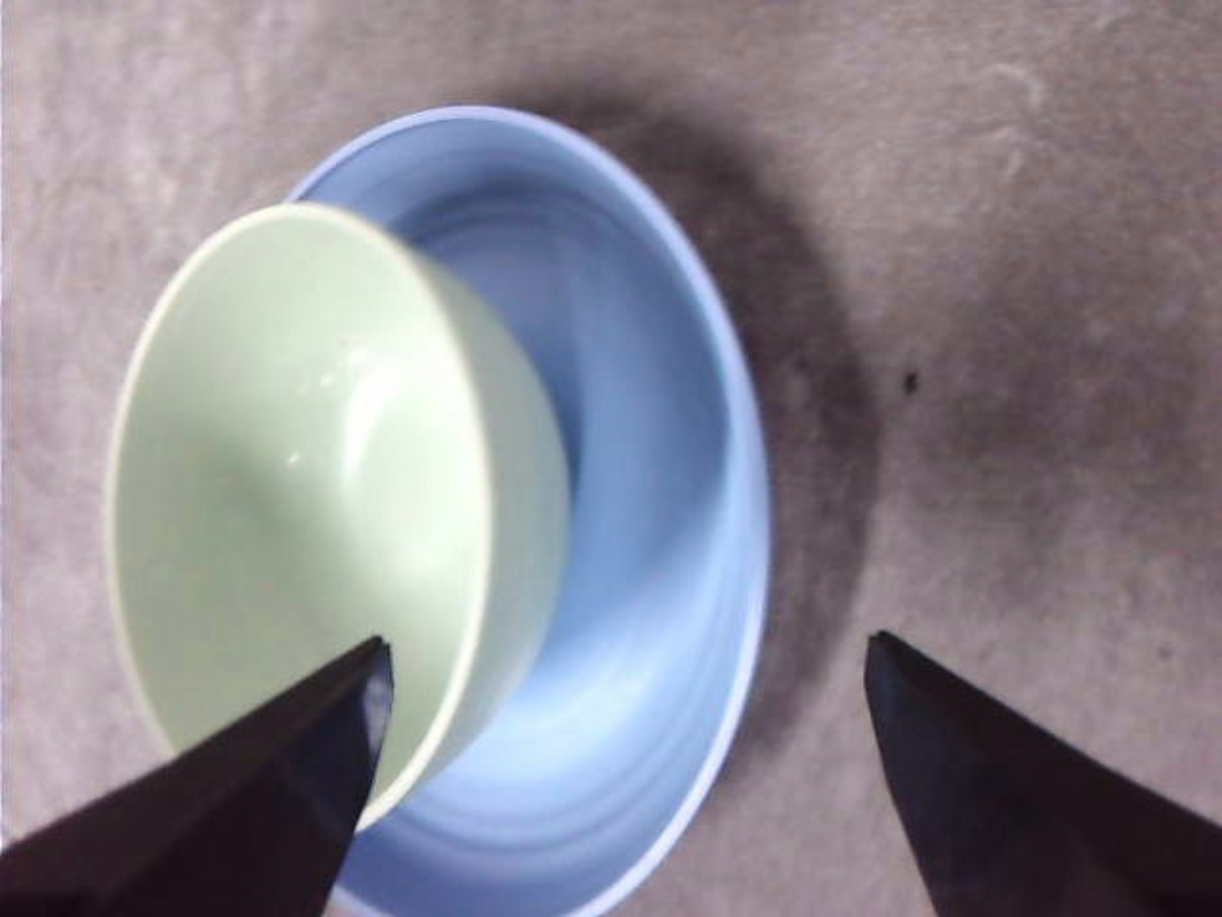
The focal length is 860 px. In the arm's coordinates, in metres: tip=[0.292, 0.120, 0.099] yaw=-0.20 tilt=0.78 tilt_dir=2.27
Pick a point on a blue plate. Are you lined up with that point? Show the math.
Blue plate: at (718, 572)
Spot straight below the gripper: (837, 623)
Gap right in the picture ≈ -0.022 m
Gap up in the picture ≈ 0.010 m
Picture right, in the arm's axes = (cos(yaw), sin(yaw)) = (cos(-0.20), sin(-0.20)) = (0.980, -0.199)
Picture up, in the arm's axes = (-sin(yaw), cos(yaw)) = (0.199, 0.980)
Move = gap right × picture right + gap up × picture up = -0.022 × (0.980, -0.199) + 0.010 × (0.199, 0.980) = (-0.020, 0.014) m
Goal = tip + move = (0.292, 0.120) + (-0.020, 0.014) = (0.272, 0.134) m
Distance to move = √((-0.020)² + 0.014²) = 0.024 m
Lined up (within 0.02 m)? 0.024 ≥ 0.02, so no
